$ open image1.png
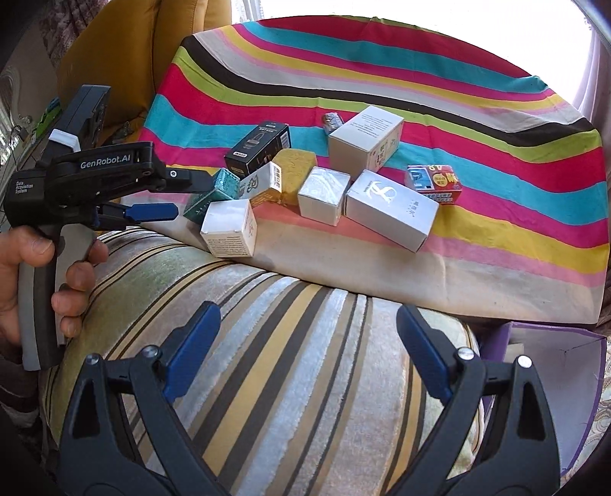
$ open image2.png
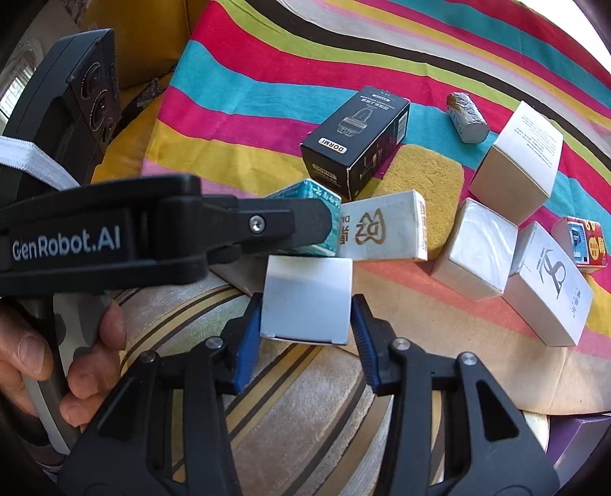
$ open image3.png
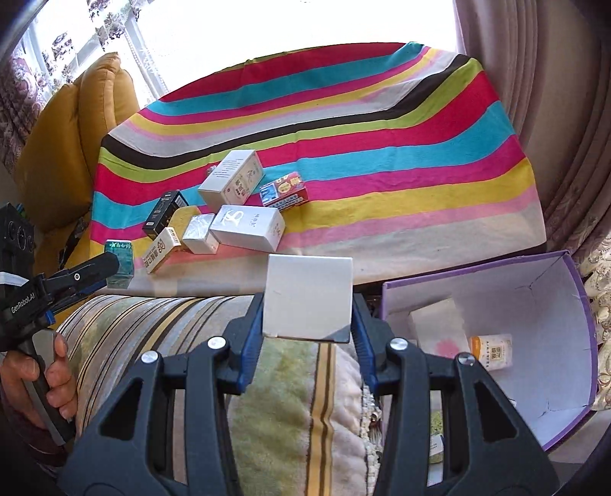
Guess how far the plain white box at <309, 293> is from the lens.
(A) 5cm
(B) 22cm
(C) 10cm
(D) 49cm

C

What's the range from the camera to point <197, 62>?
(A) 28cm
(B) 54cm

B

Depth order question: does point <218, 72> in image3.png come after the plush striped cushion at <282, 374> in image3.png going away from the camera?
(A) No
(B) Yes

B

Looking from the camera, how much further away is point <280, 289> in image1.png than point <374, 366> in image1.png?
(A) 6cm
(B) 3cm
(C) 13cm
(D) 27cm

A

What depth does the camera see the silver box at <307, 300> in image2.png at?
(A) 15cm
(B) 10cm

B

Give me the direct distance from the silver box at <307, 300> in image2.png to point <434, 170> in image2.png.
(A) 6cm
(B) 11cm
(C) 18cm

B

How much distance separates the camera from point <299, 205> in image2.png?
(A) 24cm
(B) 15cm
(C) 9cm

C

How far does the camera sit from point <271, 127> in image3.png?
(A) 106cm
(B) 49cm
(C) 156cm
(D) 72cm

B

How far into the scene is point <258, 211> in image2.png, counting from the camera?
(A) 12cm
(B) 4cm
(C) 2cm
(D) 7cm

D

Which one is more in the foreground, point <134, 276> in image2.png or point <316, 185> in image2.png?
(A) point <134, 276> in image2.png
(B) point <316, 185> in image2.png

A

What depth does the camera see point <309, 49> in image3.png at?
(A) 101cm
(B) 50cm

B

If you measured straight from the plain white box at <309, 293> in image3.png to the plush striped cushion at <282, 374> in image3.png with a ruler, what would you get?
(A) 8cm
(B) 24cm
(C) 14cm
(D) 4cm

A

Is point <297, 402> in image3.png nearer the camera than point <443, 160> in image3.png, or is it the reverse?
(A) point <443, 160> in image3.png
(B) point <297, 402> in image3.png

B

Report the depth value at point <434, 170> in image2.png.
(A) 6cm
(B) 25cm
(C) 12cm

C

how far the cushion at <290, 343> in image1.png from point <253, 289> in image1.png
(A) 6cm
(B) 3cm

A

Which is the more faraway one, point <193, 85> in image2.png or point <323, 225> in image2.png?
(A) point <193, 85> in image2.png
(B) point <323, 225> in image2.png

A

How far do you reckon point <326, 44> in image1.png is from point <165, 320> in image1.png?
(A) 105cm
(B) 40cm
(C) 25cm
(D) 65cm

D

